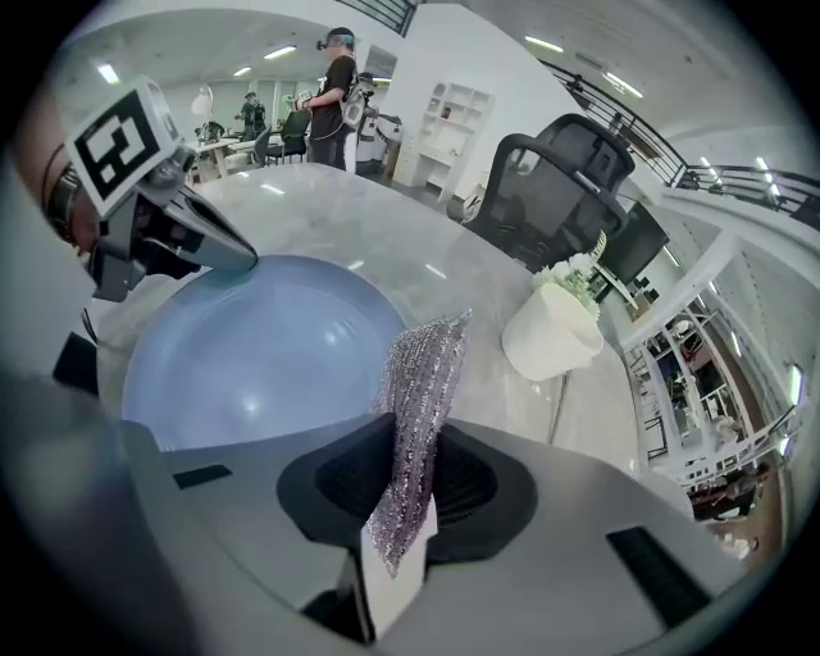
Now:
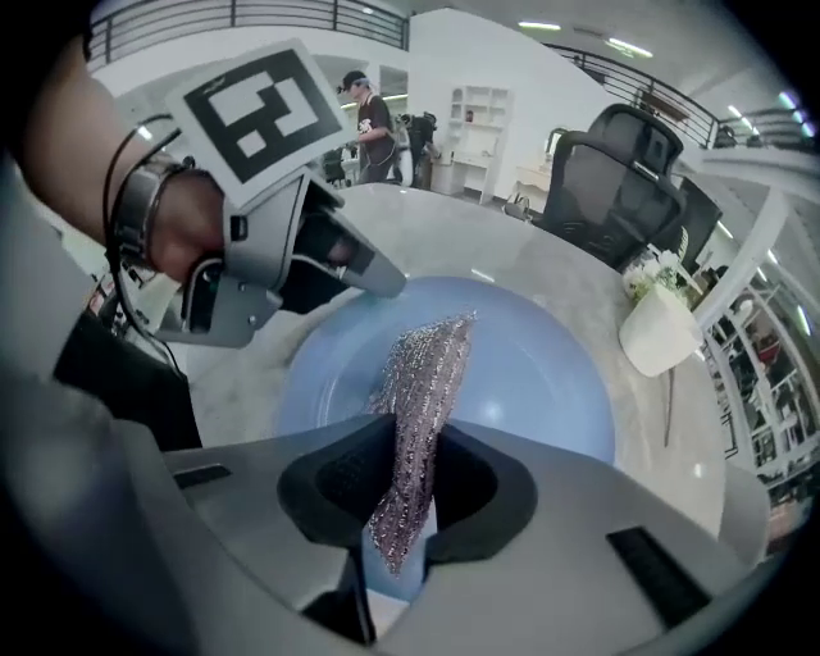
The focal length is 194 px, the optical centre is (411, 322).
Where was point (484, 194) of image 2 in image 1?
[445, 191]
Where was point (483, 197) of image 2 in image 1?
[443, 195]
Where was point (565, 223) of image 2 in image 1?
[501, 225]
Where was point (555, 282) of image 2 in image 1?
[445, 276]
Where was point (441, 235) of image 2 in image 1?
[343, 220]
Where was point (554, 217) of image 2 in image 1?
[491, 218]
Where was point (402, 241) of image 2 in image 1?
[299, 223]
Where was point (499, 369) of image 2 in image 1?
[325, 354]
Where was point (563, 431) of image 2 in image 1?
hidden
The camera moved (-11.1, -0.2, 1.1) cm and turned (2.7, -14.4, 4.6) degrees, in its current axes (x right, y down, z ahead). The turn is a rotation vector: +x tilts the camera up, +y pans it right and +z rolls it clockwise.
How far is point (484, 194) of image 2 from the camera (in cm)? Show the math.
Same point in image 1: (445, 191)
Lens distortion: too large to triangulate
Estimated depth ~ 284.1 cm
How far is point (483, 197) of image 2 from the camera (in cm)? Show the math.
Same point in image 1: (443, 195)
Lens distortion: too large to triangulate
Estimated depth ~ 288.1 cm
